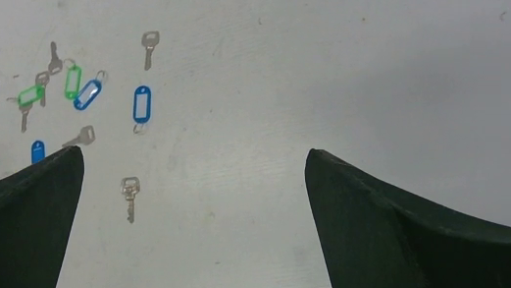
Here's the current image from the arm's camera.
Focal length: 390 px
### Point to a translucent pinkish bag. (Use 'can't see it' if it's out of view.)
can't see it

